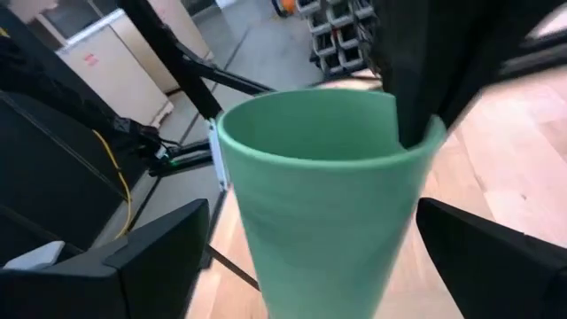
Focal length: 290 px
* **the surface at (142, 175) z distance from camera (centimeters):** 261.0
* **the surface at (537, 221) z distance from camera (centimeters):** 30.8
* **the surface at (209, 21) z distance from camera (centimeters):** 513.9
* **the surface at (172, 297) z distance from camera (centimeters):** 8.0
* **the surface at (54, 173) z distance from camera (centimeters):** 199.7
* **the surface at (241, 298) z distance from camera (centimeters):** 40.0
